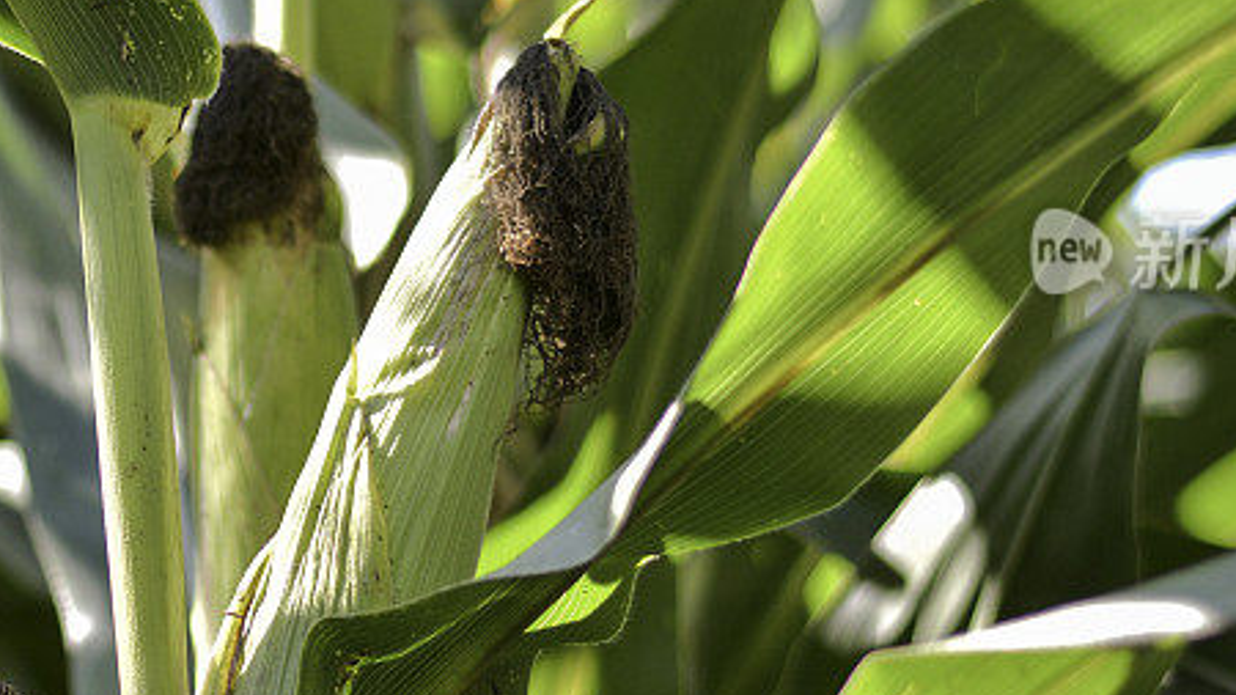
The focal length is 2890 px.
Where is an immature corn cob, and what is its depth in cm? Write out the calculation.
Position in the image: (259, 309)
Endpoints: (210, 644), (270, 56)
Size in the image = sqrt((270 - 210)^2 + (644 - 56)^2) = 591 px
Real size ≈ 19.3 cm
Depth = focal length * real size / size in the image = 2890 * 19.3 / 591 = 94.4 cm
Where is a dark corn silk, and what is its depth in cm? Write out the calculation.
Position in the image: (564, 215)
Endpoints: (547, 42), (583, 391)
Size in the image = sqrt((583 - 547)^2 + (391 - 42)^2) = 351 px
Real size ≈ 10.4 cm
Depth = focal length * real size / size in the image = 2890 * 10.4 / 351 = 85.6 cm
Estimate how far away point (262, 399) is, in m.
0.935
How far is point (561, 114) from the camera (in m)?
0.853
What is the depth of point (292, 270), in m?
0.949
